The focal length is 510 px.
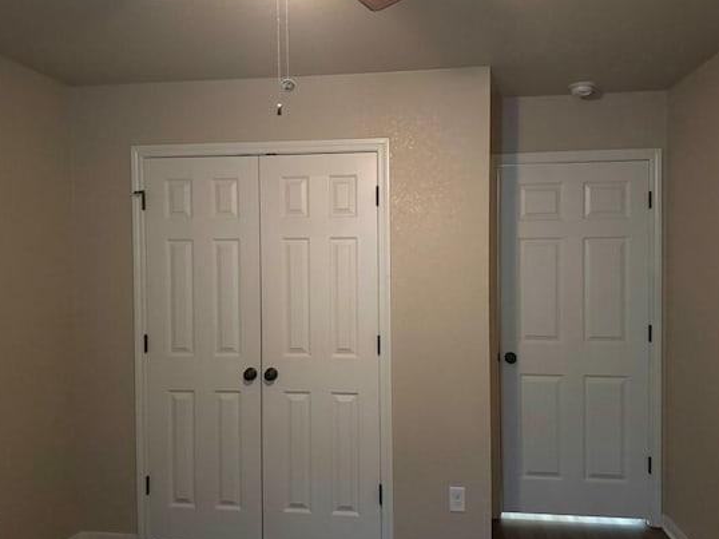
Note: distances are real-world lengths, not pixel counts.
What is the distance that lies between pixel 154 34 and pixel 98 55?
41 centimetres

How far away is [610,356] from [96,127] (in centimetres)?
313

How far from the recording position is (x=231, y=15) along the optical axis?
193cm

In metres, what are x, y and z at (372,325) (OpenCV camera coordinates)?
(0.06, 0.29, 2.62)

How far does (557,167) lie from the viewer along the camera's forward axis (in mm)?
2979

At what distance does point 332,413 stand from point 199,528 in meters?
0.95

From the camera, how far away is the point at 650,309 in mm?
2944

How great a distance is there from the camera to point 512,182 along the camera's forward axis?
9.88 feet

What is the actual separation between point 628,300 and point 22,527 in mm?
3348

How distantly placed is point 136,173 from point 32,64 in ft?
2.18

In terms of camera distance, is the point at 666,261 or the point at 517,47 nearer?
the point at 517,47

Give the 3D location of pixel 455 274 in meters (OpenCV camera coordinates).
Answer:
(0.47, 0.03, 2.54)

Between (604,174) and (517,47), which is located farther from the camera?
(604,174)

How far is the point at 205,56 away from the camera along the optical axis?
2.34 metres

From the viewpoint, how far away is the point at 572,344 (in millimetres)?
2995

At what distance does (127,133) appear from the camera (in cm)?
273

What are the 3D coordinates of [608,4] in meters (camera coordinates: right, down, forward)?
(0.90, -0.95, 1.85)

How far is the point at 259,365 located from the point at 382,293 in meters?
0.75

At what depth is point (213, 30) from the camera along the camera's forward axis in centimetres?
206

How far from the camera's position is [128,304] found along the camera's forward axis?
9.01ft

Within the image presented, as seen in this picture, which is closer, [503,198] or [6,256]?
[6,256]
